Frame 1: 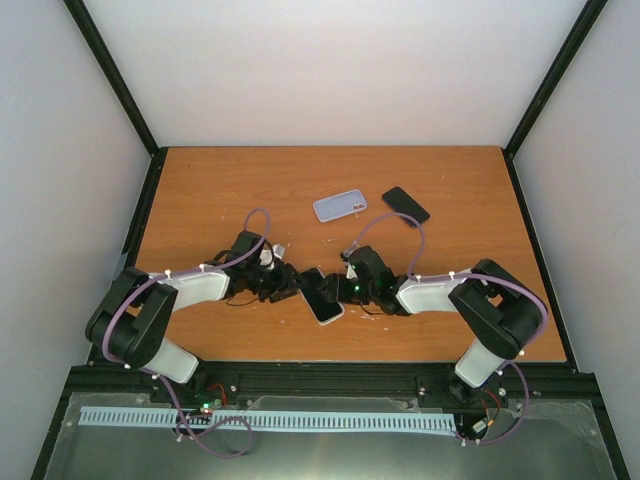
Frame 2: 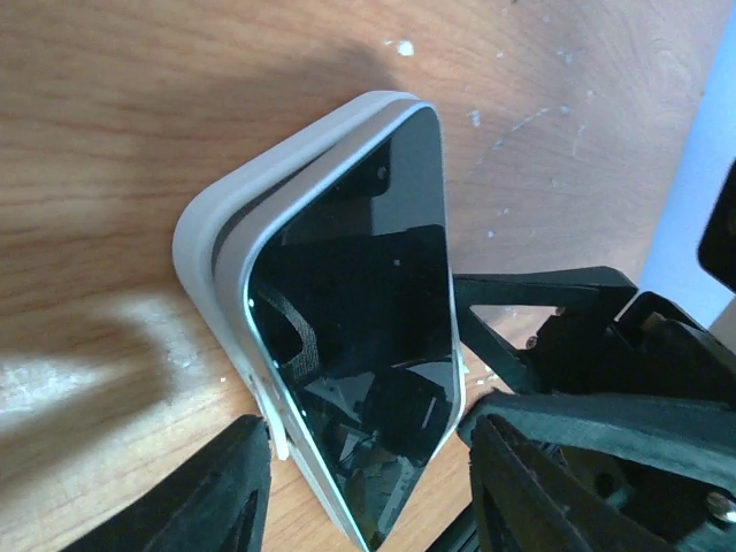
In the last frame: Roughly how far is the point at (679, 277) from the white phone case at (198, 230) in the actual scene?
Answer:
70.6 cm
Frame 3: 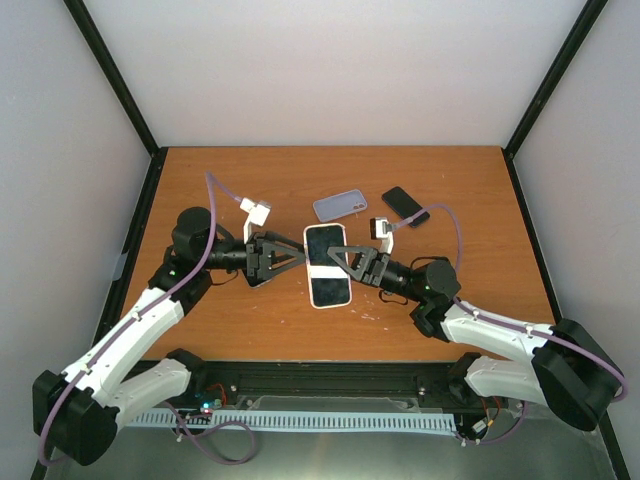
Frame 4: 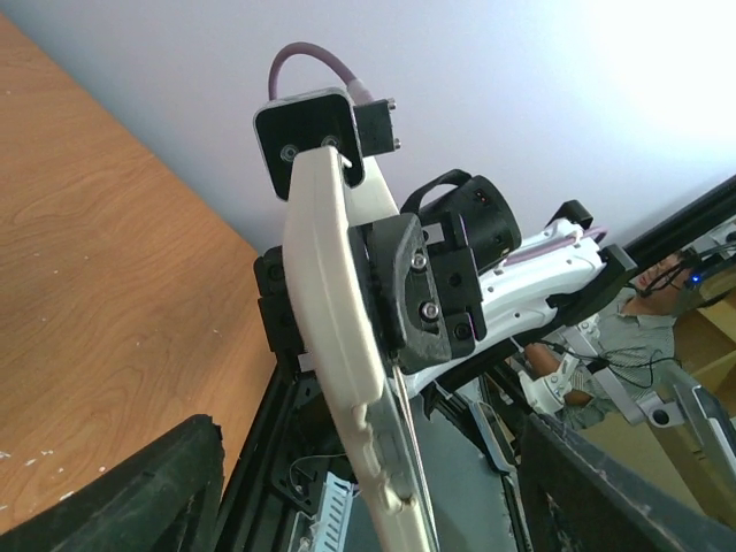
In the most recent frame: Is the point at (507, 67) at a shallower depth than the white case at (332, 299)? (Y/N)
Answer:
N
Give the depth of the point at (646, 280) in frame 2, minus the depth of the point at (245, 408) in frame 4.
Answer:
12.5 cm
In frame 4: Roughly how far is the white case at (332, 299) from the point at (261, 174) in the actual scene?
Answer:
70.2 cm
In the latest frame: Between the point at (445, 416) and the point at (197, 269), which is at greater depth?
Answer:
The point at (445, 416)
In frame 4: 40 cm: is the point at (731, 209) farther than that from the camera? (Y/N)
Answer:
Y
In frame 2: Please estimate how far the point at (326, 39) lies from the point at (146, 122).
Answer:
4.6 cm
